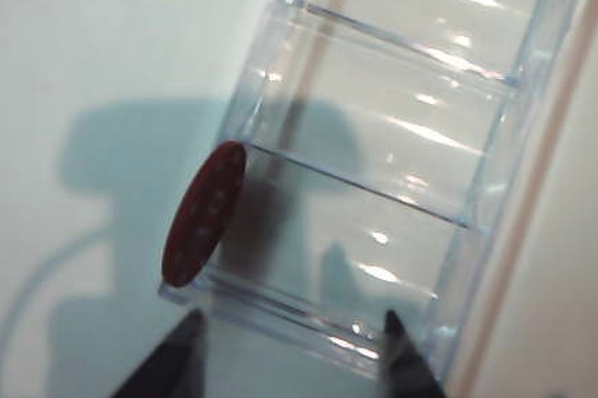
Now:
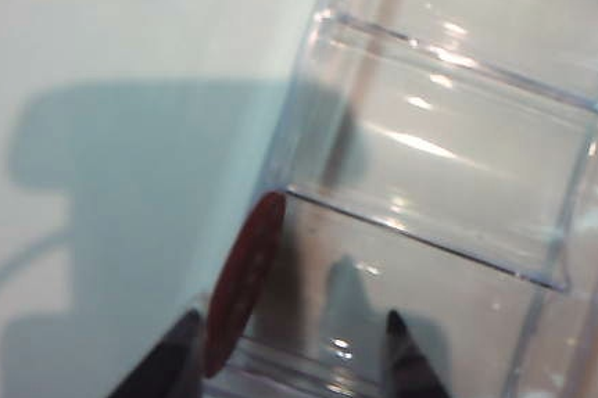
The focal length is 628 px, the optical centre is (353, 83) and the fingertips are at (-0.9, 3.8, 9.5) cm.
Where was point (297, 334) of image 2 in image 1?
[257, 266]
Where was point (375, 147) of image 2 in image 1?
[325, 111]
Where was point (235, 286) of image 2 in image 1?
[198, 209]
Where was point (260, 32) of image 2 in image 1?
[230, 13]
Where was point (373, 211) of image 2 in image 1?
[323, 163]
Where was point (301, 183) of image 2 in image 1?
[263, 138]
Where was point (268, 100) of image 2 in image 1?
[236, 69]
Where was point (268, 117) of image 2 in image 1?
[235, 83]
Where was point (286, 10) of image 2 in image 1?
out of view
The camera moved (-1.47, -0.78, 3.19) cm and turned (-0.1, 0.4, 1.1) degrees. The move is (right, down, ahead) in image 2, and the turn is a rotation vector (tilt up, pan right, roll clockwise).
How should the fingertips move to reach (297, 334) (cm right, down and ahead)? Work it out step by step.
Same point in image 1: (257, 266)
Lens distortion: small
With the camera's turn undone = (257, 266) rotated by (0.1, -0.4, -1.1) degrees = (256, 267)
Disparity in y = 267 − 334 = -67 px
Pixels from centre = 267 − 83 = 184 px
Depth = (focal length × move down − pixels from centre × move ahead) / disparity = (628 × (-0.78) − 184 × 3.19) / (-67) = (-489.84 − 586.96) / (-67) = -1076.8 / (-67) = 16.1 cm
Right of the camera = (x − centre x) × depth / focal length = (297 − 353) × 16.1 / 628 = -1.4 cm
Down from the camera = (y − centre y) × depth / focal length = (334 − 83) × 16.1 / 628 = 6.4 cm
Offset = (right, down, depth) − fingertips = (-1.4, 6.4, 16.1) − (-0.9, 3.8, 9.5) = (-0.5, 2.6, 6.6) cm
Between the fingers? no
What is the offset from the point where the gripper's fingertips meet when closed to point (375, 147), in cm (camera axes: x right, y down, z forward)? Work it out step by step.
Same point in image 1: (325, 111)
Lens distortion: small
With the camera's turn undone = (325, 111) rotated by (0.1, -0.4, -1.1) degrees = (321, 110)
Disparity in x = 321 − 375 = -54 px
Pixels from centre = 321 − 353 = -32 px
Depth = (focal length × move right − pixels from centre × move ahead) / disparity = (628 × (-1.47) − (-32) × 3.19) / (-54) = (-923.16 − (-102.08)) / (-54) = -821.08 / (-54) = 15.2 cm
Right of the camera = (x − centre x) × depth / focal length = (375 − 353) × 15.2 / 628 = 0.5 cm
Down from the camera = (y − centre y) × depth / focal length = (147 − 83) × 15.2 / 628 = 1.5 cm
Offset = (right, down, depth) − fingertips = (0.5, 1.5, 15.2) − (-0.9, 3.8, 9.5) = (1.4, -2.3, 5.7) cm
Between the fingers? no
